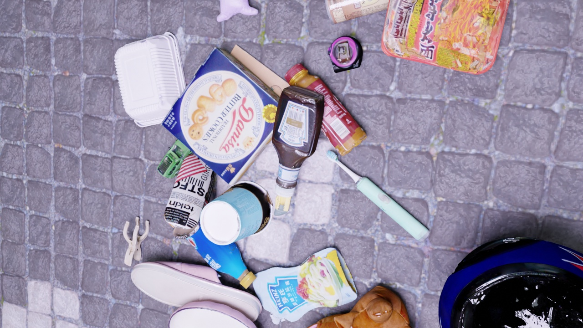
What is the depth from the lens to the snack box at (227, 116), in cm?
77.5
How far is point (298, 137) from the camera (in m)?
0.699
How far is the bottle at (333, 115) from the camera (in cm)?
72.6
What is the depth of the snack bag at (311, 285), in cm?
78.8
